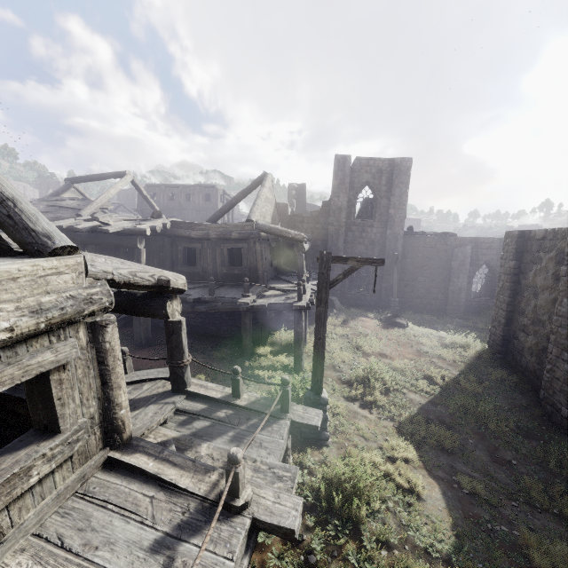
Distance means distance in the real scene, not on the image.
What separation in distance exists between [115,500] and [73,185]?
22388 mm

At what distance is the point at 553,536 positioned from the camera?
5359 millimetres

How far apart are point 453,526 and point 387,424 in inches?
143

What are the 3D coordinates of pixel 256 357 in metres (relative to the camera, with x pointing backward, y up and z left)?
(-12.02, -3.10, 1.15)

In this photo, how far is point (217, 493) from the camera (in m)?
3.96

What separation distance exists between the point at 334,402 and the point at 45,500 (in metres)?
7.42

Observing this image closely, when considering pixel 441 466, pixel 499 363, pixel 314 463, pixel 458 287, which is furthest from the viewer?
pixel 458 287

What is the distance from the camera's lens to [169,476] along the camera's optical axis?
4074 mm

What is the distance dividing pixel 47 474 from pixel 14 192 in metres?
3.46

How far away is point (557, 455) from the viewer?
775cm

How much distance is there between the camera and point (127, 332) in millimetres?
14211

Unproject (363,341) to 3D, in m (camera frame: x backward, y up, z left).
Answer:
(-14.62, -2.95, -4.09)

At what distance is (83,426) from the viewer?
147 inches

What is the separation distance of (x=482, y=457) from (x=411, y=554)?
472 cm

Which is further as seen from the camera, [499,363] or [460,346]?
[460,346]

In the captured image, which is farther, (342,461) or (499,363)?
(499,363)

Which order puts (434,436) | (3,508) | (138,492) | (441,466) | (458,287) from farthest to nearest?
(458,287) > (434,436) > (441,466) > (138,492) > (3,508)

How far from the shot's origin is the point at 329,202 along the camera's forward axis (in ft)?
76.9

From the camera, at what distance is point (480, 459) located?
779cm

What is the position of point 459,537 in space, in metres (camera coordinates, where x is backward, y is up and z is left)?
(-5.02, -4.48, -3.10)

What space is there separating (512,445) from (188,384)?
9.40 metres

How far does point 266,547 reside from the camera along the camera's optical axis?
4.64m

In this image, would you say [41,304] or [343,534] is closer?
[41,304]
